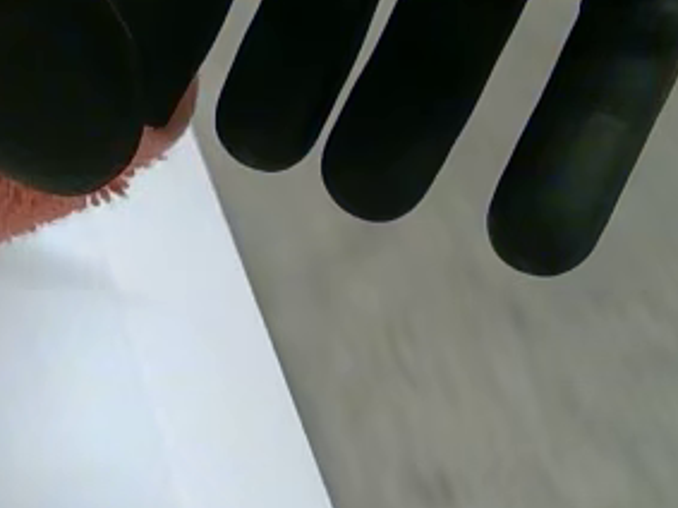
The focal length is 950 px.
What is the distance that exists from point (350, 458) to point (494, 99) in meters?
0.261

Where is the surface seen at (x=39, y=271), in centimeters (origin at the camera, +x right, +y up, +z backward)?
(-15.3, -0.9, -47.1)

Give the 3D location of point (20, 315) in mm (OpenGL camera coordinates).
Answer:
(-153, -29, -442)

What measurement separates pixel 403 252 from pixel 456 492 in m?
0.161

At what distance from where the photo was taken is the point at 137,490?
459 mm

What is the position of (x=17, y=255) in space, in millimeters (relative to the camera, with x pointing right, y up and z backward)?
(-161, -1, -463)

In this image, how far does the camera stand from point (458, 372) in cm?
62.4

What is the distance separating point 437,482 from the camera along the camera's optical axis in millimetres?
618

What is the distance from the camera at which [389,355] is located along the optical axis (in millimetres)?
647

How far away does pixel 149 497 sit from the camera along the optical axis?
0.465 m

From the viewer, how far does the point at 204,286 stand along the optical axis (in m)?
0.632

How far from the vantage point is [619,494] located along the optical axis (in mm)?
570

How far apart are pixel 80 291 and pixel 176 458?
0.339 feet

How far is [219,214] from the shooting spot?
714 mm

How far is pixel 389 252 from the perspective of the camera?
2.163 ft

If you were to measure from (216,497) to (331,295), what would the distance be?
196 mm
